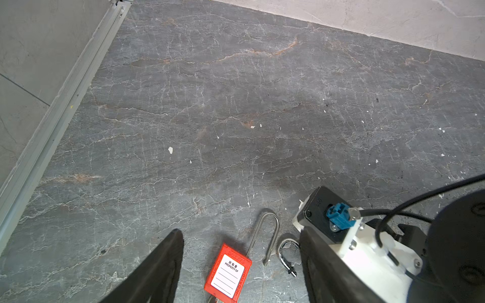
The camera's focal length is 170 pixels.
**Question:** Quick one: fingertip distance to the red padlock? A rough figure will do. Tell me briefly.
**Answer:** That's about 5 inches.

